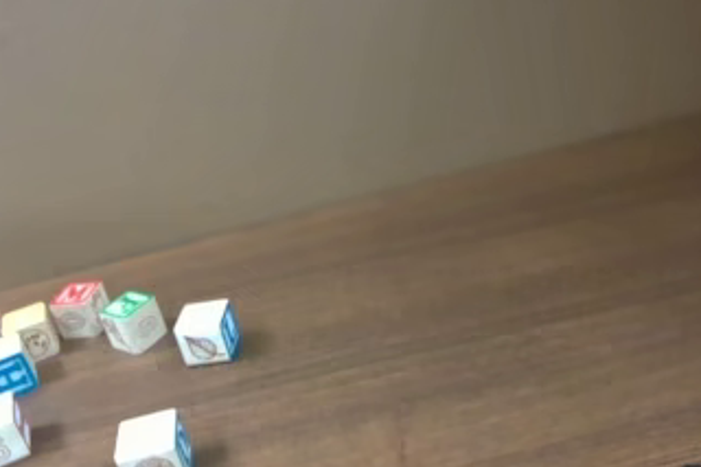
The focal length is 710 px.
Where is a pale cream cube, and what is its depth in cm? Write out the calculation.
Location: (152, 457)
Edges: (117, 464), (192, 445)
Size in pixels = sqrt((192 - 117)^2 + (464 - 445)^2) = 77 px
Real size: about 3.7 cm
Depth = focal length * real size / size in pixels = 710 * 3.7 / 77 = 34.1 cm
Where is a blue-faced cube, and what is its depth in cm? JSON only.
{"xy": [7, 369], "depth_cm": 46.3}
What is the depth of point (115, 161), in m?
0.594
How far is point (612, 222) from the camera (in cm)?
50.7
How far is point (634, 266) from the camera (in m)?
0.452
